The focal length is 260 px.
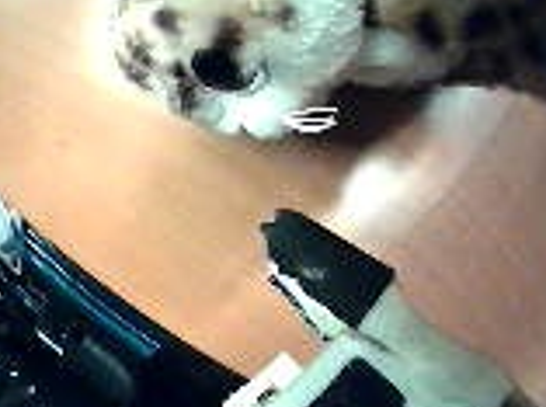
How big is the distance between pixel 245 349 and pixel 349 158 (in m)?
0.155

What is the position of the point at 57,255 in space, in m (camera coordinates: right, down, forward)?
(-0.262, 0.068, 0.243)

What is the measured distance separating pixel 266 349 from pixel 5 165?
10.66 inches

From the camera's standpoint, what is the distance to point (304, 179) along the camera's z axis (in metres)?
0.128

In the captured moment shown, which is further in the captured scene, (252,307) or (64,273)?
(64,273)

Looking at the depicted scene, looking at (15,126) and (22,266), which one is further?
(22,266)

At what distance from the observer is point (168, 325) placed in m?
0.187

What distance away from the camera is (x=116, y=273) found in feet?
0.565

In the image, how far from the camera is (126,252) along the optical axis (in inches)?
6.34

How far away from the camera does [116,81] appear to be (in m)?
0.113

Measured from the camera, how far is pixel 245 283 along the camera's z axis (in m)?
0.158

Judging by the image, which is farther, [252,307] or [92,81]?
[252,307]

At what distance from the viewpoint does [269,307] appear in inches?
6.43

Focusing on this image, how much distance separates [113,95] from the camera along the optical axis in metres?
0.117

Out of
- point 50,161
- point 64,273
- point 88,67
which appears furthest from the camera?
point 64,273

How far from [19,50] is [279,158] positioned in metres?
0.192

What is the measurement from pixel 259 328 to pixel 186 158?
0.125 meters

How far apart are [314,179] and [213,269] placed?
0.082 metres

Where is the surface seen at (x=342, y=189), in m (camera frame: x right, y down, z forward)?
(0.033, -0.007, 0.128)

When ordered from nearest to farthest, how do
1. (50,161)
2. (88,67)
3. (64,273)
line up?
(88,67), (50,161), (64,273)

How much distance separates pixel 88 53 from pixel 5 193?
174 millimetres

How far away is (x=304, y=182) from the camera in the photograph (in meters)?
0.129

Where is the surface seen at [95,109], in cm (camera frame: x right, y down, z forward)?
(-9.9, -5.7, 12.1)
